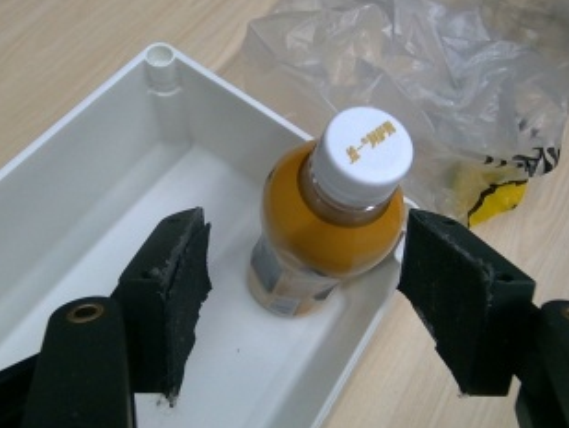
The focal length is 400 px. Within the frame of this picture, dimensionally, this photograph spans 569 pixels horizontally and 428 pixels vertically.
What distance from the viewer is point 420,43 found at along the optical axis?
276 millimetres

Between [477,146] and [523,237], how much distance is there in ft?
0.34

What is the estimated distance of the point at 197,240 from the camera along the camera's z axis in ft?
0.30

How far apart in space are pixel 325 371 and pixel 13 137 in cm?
28.1

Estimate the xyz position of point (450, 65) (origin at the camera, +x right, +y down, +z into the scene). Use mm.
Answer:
(113, -101, 275)

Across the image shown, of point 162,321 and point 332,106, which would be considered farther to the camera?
point 332,106

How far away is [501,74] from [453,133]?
2.41 inches

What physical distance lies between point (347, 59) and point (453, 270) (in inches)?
7.41

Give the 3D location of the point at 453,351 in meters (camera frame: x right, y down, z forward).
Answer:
(0.034, 0.028, 0.081)

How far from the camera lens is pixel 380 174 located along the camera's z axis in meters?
0.12

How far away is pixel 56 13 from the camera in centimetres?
34.4

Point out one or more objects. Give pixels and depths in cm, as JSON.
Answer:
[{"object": "bottle", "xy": [328, 222], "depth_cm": 14.6}]

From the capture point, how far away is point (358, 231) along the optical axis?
148mm

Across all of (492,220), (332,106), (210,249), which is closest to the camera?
(332,106)

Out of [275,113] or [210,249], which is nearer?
[275,113]

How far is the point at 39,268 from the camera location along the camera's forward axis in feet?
0.84

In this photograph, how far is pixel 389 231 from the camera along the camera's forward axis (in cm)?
15.5

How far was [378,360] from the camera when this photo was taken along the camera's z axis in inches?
10.44
